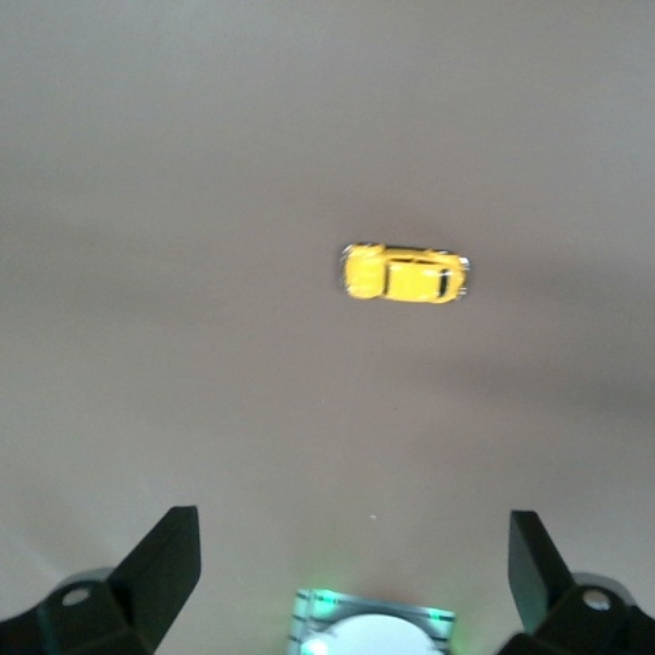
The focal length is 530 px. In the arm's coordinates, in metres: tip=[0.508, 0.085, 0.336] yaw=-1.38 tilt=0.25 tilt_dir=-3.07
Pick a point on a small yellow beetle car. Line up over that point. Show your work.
Small yellow beetle car: at (400, 273)
Spot straight below the gripper: (387, 270)
Offset right in the image ≈ 0.011 m
Offset up in the image ≈ -0.002 m
Image right, in the arm's axes = (cos(yaw), sin(yaw)) = (cos(-1.38), sin(-1.38)) = (0.190, -0.982)
Image up, in the arm's axes = (-sin(yaw), cos(yaw)) = (0.982, 0.190)
Move = offset right × image right + offset up × image up = 0.011 × (0.190, -0.982) + (-0.002) × (0.982, 0.190) = (0.000, -0.011) m
Target = tip + move = (0.508, 0.085) + (0.000, -0.011) = (0.508, 0.074) m
Distance to move = √(0.000² + (-0.011)²) = 0.011 m
Lined up to begin with (within 0.02 m)? 0.011 < 0.02, so yes
